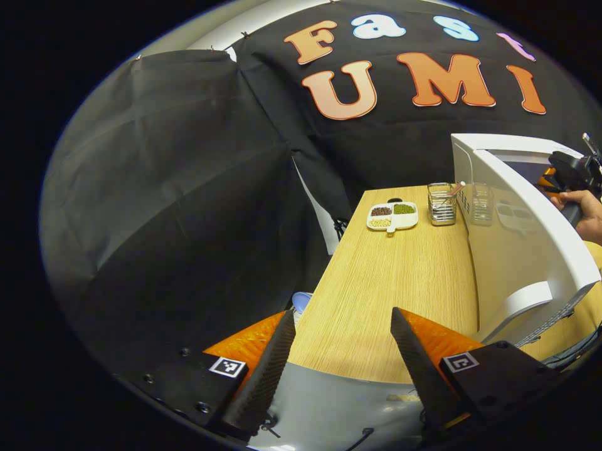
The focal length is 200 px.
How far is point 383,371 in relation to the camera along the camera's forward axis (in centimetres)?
22.0

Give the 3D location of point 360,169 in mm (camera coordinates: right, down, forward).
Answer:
(276, -306, 886)

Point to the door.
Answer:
(518, 244)

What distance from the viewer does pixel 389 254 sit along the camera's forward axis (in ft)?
1.535

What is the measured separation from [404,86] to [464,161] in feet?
1.593

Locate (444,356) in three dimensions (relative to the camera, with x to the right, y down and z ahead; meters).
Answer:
(0.065, 0.074, 0.058)

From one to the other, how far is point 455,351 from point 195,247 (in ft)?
2.082

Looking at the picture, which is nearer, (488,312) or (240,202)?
(488,312)

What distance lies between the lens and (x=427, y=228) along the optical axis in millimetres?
491

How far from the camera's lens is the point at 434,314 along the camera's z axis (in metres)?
0.271

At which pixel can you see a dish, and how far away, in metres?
[392, 216], 0.593 metres

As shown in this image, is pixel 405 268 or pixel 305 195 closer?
pixel 405 268

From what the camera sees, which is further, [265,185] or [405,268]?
[265,185]

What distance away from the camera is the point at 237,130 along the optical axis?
0.678 meters

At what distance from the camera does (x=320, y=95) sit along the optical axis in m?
0.707

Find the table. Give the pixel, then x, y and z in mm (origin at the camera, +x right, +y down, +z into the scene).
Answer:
[392,287], at (189, 152, 374)

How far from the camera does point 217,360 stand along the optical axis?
0.225ft

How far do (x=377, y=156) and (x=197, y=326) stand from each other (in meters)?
1.033

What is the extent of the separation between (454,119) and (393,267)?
2.359 ft

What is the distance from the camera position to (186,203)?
0.528 m
